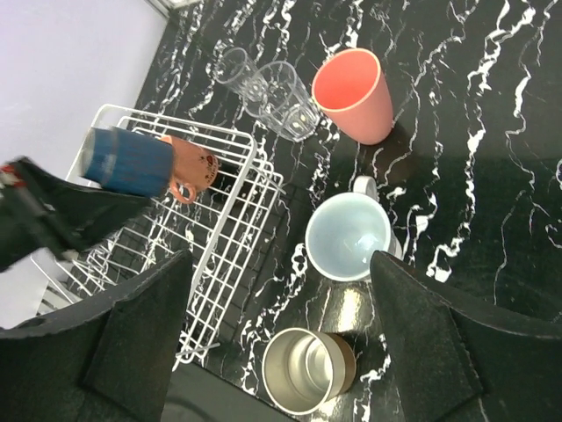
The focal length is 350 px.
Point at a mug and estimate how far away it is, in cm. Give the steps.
Position in the image: (348, 228)
Edge pixels: (333, 197), (365, 278)
Apparent size = √((365 − 333)² + (278 − 197)²) = 87 px
Actual size ≈ 8.7 cm
Distance from the camera = focal length × actual size ÷ apparent size = 350 × 8.7 ÷ 87 = 35.0 cm
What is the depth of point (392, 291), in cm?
12.0
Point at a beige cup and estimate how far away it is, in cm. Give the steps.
Position in the image: (309, 367)
Edge pixels: (262, 371), (355, 371)
Apparent size = 355 − 262 = 93 px
Actual size ≈ 9.8 cm
Distance from the camera = focal length × actual size ÷ apparent size = 350 × 9.8 ÷ 93 = 36.9 cm
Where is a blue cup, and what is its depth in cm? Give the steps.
Position in the image: (127, 162)
Edge pixels: (119, 191), (134, 132)
Apparent size = √((134 − 119)² + (191 − 132)²) = 61 px
Actual size ≈ 6.3 cm
Distance from the camera = focal length × actual size ÷ apparent size = 350 × 6.3 ÷ 61 = 36.1 cm
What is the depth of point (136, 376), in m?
0.094
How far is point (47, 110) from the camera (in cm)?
70.9
